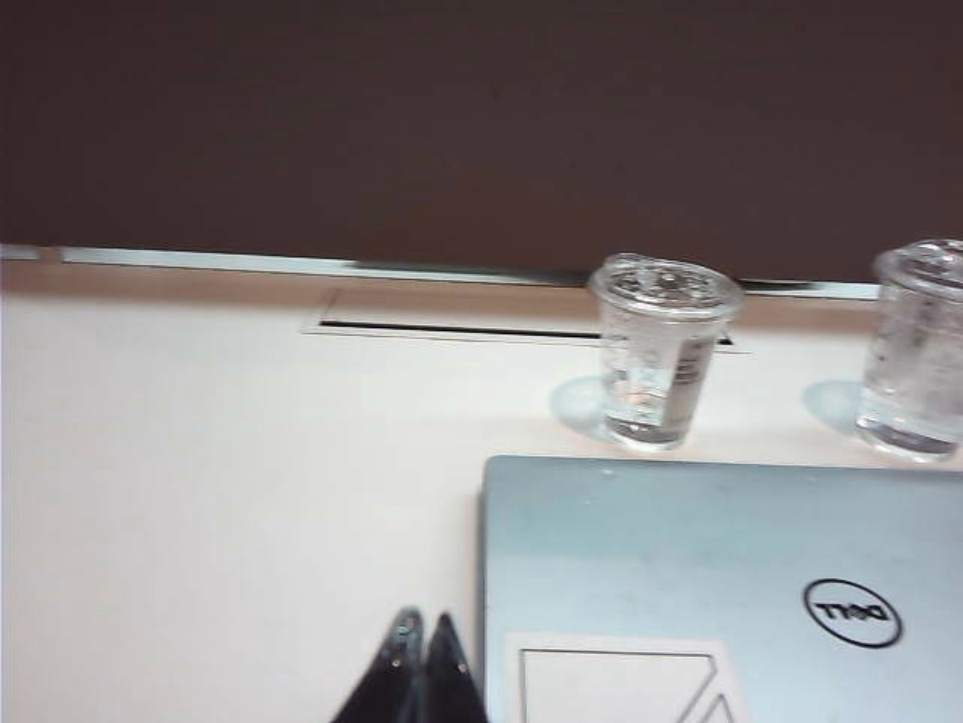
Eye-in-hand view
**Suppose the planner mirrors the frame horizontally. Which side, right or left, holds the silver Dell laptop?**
left

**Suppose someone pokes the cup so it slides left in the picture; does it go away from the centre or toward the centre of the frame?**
toward the centre

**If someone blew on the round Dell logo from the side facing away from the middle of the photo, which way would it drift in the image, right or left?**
left

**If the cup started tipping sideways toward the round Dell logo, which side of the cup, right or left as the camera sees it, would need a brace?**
right

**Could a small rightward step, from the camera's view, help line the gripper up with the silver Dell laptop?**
yes

